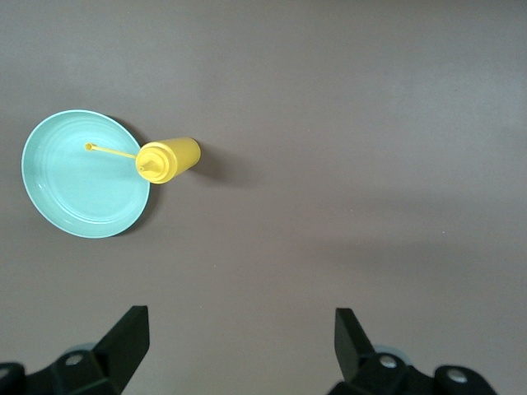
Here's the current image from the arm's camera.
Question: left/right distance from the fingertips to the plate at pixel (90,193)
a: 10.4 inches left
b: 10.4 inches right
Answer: a

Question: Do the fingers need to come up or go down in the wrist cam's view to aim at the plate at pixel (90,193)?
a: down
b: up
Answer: b

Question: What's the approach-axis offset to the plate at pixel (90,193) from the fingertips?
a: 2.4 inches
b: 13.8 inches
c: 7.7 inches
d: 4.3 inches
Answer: b

